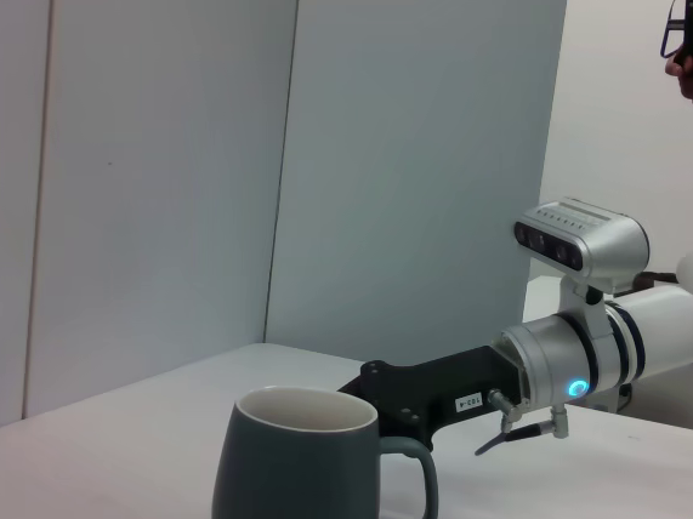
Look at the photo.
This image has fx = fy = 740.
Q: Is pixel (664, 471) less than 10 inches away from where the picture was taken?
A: No
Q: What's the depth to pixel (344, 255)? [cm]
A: Approx. 94.2 centimetres
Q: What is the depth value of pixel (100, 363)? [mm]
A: Approx. 654 millimetres
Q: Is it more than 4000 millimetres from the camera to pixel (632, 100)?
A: No
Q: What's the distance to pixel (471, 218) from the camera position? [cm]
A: Approx. 97.5 centimetres
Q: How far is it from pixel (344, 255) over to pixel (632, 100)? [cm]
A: Approx. 161.8 centimetres
